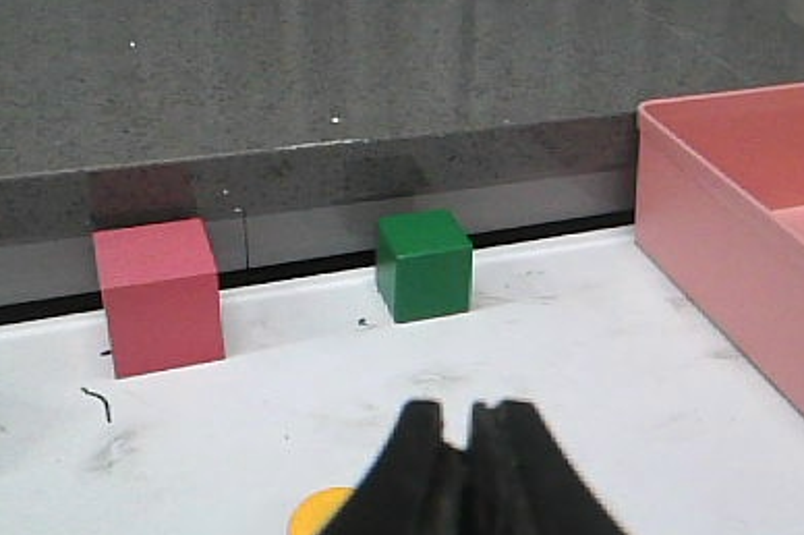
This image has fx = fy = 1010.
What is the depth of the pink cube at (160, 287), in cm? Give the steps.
Physical size ≈ 8.1 cm
Endpoints: (150, 225), (173, 368)
Size in the image = √((173 - 150)² + (368 - 225)²) = 145 px
Depth = focal length × physical size / size in the image = 1010 × 8.1 / 145 = 56.4 cm
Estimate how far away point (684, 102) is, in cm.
67.4
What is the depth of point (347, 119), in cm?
64.0
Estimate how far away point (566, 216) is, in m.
0.711
